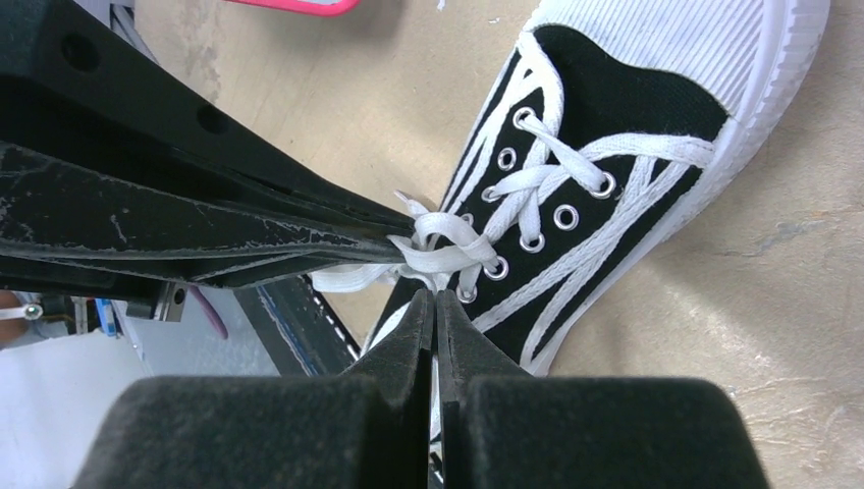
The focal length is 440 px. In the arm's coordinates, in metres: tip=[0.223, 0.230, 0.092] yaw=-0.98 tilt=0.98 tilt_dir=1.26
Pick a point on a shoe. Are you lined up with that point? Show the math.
Shoe: pixel (646, 87)
Where the gripper would land if lowered vertically: (556, 259)
Offset right in the image ≈ 0.049 m
Offset up in the image ≈ 0.068 m
Image right, in the arm's axes = (cos(yaw), sin(yaw)) = (cos(-0.98), sin(-0.98)) = (0.557, -0.830)
Image up, in the arm's axes = (-sin(yaw), cos(yaw)) = (0.830, 0.557)
Move = offset right × image right + offset up × image up = 0.049 × (0.557, -0.830) + 0.068 × (0.830, 0.557) = (0.084, -0.003) m
Target = tip + move = (0.223, 0.230) + (0.084, -0.003) = (0.307, 0.227) m
Distance to move = √(0.084² + (-0.003)²) = 0.084 m
Lined up (within 0.02 m)? 0.084 ≥ 0.02, so no
